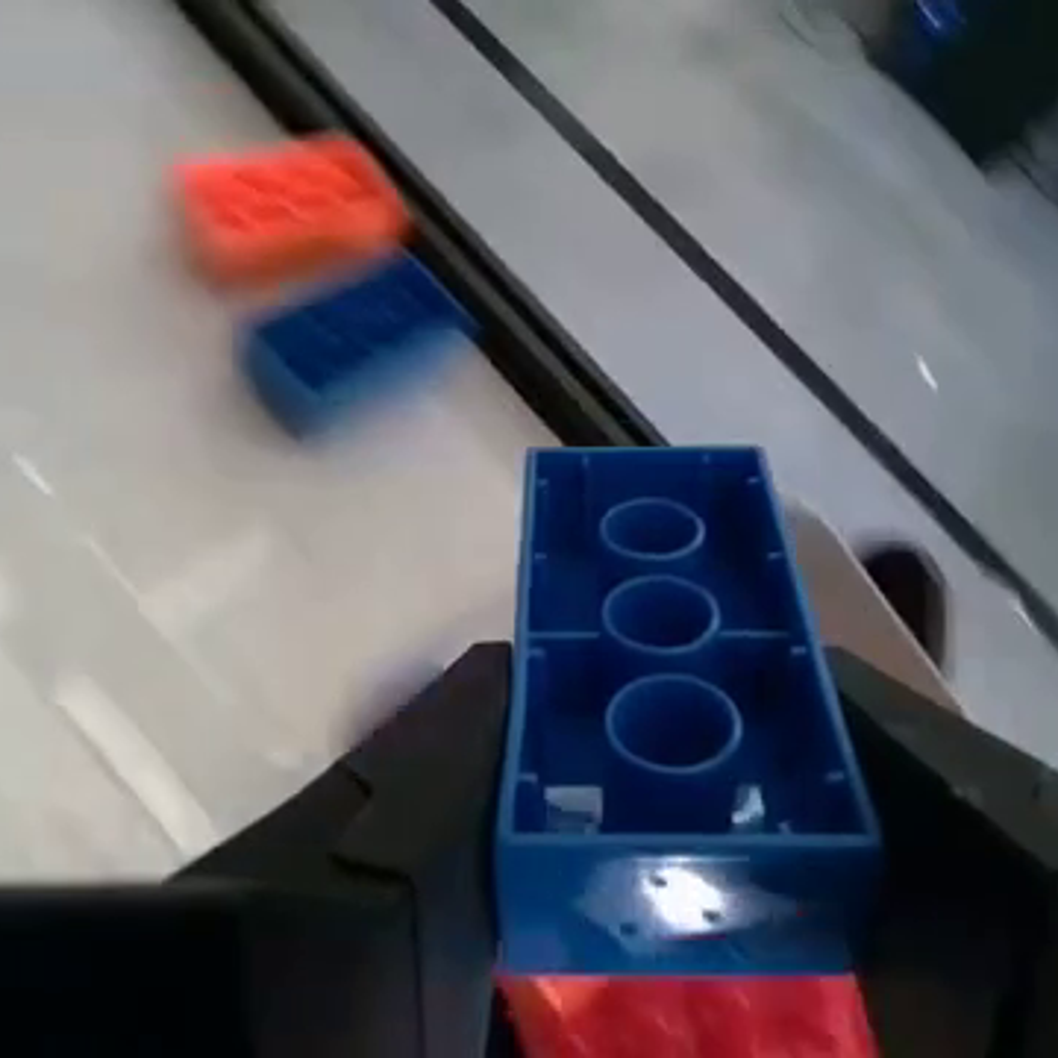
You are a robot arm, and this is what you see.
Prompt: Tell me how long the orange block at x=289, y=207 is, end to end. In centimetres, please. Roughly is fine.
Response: 7 cm

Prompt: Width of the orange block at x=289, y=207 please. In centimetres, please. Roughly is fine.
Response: 4 cm

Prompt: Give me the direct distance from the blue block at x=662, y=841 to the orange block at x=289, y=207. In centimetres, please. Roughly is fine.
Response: 27 cm

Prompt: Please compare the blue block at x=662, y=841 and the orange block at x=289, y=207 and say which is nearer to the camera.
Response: the blue block

